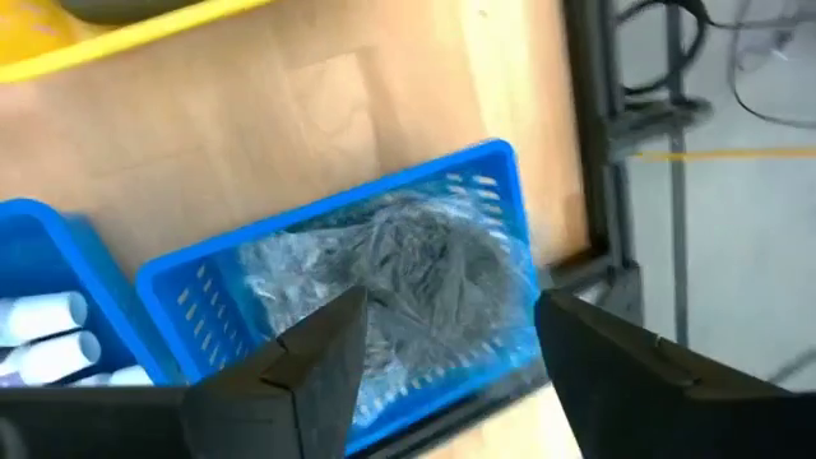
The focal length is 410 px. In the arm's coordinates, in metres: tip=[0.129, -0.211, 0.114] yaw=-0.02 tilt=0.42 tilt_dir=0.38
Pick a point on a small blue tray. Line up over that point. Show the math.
Small blue tray: at (502, 179)
Going straight down, the gripper lands at: (363, 239)
Offset right in the image ~ 0.059 m
Offset up in the image ~ 0.026 m
Image right, in the arm's axes = (cos(yaw), sin(yaw)) = (cos(-0.02), sin(-0.02)) = (1.000, -0.020)
Image up, in the arm's axes = (-sin(yaw), cos(yaw)) = (0.020, 1.000)
Move = offset right * image right + offset up * image up = 0.059 * (1.000, -0.020) + 0.026 * (0.020, 1.000) = (0.060, 0.025) m
Target = tip + move = (0.129, -0.211) + (0.060, 0.025) = (0.189, -0.186) m
Distance to move = sqrt(0.060**2 + 0.025**2) = 0.065 m
Lined up before the move (within 0.02 m)? 0.065 >= 0.02, so no
